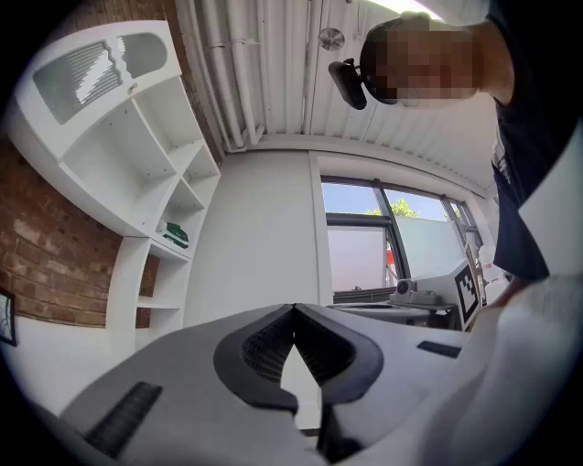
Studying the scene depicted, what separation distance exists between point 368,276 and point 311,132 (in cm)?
200.8

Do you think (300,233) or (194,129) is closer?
(194,129)

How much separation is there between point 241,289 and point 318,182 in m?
1.24

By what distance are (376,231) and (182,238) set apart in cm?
199.4

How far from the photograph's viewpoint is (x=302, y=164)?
1.56 meters

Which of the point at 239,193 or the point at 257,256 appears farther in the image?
the point at 239,193

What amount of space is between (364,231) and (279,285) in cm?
131.2

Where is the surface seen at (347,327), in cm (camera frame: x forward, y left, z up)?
(6.5, -3.1, -5.3)

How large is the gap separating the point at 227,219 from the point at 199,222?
43.1 cm

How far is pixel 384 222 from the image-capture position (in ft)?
5.04

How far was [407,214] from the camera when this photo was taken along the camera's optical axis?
1.75m

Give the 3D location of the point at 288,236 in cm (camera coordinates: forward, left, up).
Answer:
(111.5, 2.2, -3.0)

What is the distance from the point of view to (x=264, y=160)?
1.58 meters

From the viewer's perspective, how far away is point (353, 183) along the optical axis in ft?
6.28

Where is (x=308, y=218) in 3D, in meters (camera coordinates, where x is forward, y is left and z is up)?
(1.203, -0.153, 0.129)

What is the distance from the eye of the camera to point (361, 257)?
4.973 feet

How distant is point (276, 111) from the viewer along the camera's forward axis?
1.38 m

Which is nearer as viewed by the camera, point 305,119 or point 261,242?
point 261,242

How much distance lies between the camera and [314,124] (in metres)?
1.54

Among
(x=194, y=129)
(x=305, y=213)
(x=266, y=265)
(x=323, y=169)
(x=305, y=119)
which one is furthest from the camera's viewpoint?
(x=323, y=169)

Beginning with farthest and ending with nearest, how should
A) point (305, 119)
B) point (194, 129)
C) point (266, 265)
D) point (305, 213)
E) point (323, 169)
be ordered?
point (323, 169)
point (305, 119)
point (305, 213)
point (266, 265)
point (194, 129)

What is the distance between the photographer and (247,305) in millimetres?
865

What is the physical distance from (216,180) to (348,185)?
69.37 inches
